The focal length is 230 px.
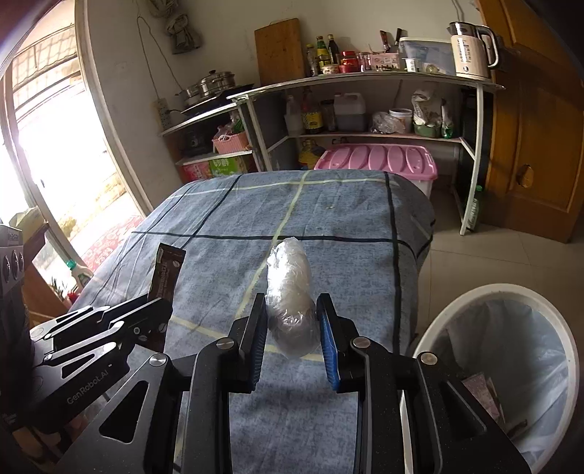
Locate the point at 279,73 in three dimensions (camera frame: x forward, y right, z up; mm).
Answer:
(1047, -68, 1019)

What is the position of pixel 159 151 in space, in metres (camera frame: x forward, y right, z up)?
(1.227, -0.877, 0.631)

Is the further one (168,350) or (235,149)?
(235,149)

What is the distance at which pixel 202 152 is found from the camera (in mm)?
1294

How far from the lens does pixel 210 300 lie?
0.842ft

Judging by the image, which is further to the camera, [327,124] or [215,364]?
[327,124]

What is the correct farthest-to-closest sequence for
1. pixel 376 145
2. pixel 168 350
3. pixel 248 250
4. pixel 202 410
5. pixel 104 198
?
1. pixel 104 198
2. pixel 376 145
3. pixel 248 250
4. pixel 168 350
5. pixel 202 410

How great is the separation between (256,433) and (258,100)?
1.215 m

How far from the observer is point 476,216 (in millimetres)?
790

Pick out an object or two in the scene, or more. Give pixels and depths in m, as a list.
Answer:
- white lined bin (471, 303): 0.168 m

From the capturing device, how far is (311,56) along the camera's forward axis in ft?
3.027

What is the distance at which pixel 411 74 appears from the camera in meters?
0.569

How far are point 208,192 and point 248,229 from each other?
225 mm

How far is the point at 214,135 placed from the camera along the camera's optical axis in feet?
3.980

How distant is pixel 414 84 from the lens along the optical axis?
2.737 feet

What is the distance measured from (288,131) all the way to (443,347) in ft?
4.237

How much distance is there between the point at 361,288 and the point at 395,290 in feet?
0.117

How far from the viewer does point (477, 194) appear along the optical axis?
2.432ft
